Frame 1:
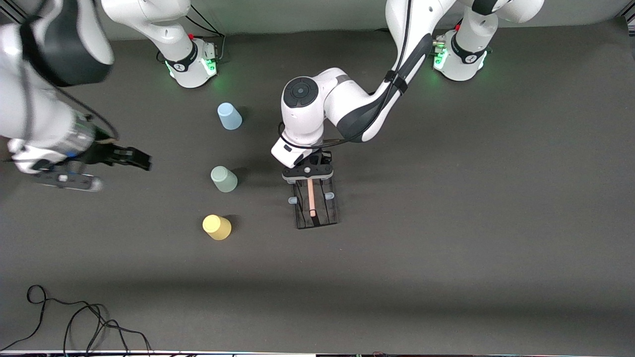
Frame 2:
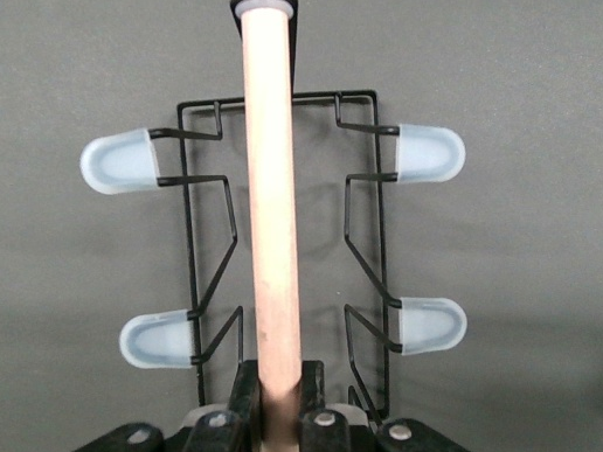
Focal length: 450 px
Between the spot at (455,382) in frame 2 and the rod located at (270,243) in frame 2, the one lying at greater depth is the spot at (455,382) in frame 2.
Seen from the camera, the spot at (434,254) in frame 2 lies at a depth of 318 mm.
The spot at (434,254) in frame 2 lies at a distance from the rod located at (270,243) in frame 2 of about 211 mm.
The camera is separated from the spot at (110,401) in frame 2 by 322 mm.
